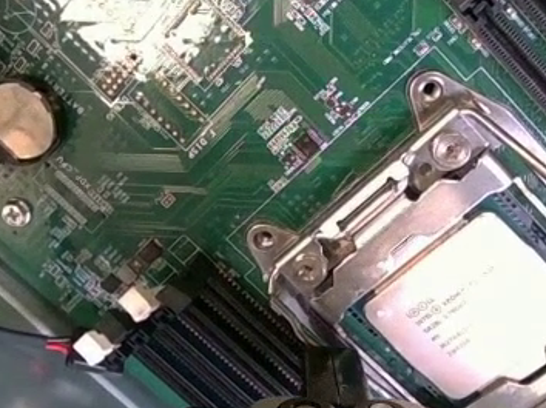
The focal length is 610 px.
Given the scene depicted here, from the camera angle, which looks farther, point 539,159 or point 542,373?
point 542,373

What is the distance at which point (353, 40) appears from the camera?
13.9cm

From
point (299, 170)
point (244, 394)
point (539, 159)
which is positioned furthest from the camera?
point (244, 394)

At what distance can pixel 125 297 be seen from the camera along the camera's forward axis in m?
0.151

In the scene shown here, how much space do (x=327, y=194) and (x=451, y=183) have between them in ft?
0.101

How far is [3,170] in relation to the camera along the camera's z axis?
0.166 metres

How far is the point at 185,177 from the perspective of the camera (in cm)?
15.8

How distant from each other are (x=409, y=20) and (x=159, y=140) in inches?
2.66

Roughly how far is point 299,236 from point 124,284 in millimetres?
54

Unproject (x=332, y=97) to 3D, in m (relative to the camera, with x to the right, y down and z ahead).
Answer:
(0.014, -0.025, 0.144)

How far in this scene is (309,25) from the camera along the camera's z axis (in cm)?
13.9

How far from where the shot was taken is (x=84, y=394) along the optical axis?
17.3cm

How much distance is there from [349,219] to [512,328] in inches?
1.93

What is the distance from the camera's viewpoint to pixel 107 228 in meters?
0.167

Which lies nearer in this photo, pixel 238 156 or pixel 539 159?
pixel 539 159

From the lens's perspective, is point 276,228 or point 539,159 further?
point 276,228

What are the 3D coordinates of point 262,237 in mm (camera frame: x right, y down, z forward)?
(-3, 9, 161)

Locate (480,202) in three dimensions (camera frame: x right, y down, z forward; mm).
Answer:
(49, 0, 142)

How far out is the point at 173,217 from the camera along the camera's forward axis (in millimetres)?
163

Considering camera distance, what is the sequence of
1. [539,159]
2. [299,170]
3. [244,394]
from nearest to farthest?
[539,159] < [299,170] < [244,394]

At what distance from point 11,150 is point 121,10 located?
0.153 feet

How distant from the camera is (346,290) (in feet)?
0.500
